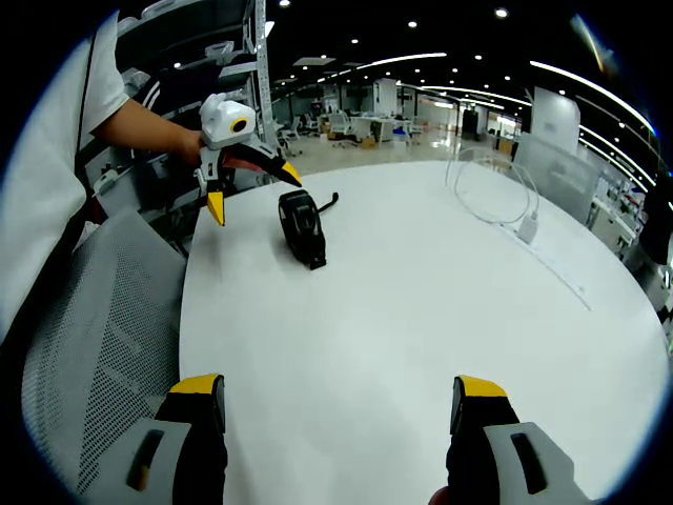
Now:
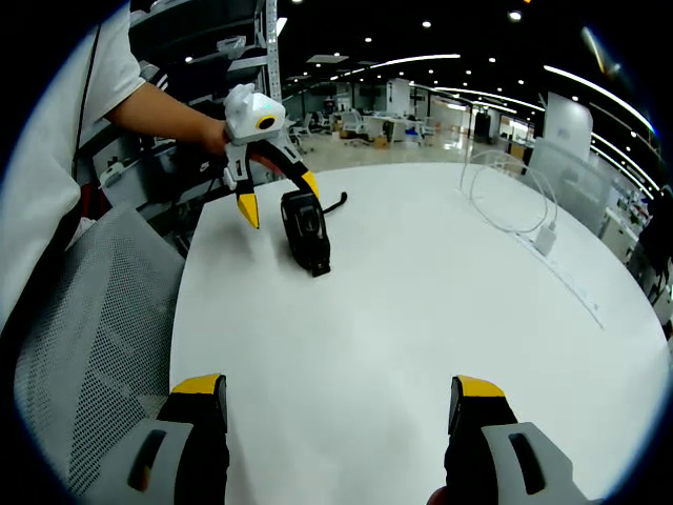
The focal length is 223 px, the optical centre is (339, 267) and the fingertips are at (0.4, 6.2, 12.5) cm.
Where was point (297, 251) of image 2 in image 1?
[294, 247]
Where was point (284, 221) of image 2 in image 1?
[281, 220]
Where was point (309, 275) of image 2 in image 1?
[306, 268]
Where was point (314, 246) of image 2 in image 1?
[311, 242]
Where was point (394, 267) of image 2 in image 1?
[385, 260]
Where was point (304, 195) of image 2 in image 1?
[300, 195]
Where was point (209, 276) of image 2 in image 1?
[211, 274]
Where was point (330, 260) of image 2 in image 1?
[325, 254]
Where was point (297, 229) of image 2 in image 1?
[294, 227]
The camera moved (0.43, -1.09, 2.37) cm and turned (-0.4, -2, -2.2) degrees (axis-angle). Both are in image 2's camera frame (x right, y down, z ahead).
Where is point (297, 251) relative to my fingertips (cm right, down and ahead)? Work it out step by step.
In image 1: (294, 247)
Lens distortion: small
Corrected for the turn = (294, 247) rotated by (0.4, 2, 2.2) degrees = (303, 244)
Disparity in y = 244 - 251 = -7 px, too small to triangulate
Estimated depth ~ 27.6 cm
Right of the camera ~ -5.4 cm
Down from the camera ~ -1.9 cm
From the fingertips = (right, down, depth) - fingertips = (-5.4, -1.9, 27.6) - (0.4, 6.2, 12.5) = (-5.8, -8.1, 15.1) cm
Between the fingers? no
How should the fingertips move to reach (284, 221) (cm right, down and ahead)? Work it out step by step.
In image 1: (281, 220)
Lens distortion: small
Corrected for the turn = (281, 220) rotated by (0.4, 2, 2.2) degrees = (291, 217)
Disparity in x = 291 - 284 = 7 px, too small to triangulate
Estimated depth ~ 29.1 cm
Right of the camera ~ -7.5 cm
Down from the camera ~ -6.2 cm
From the fingertips = (right, down, depth) - fingertips = (-7.5, -6.2, 29.1) - (0.4, 6.2, 12.5) = (-7.9, -12.4, 16.6) cm
Between the fingers? no
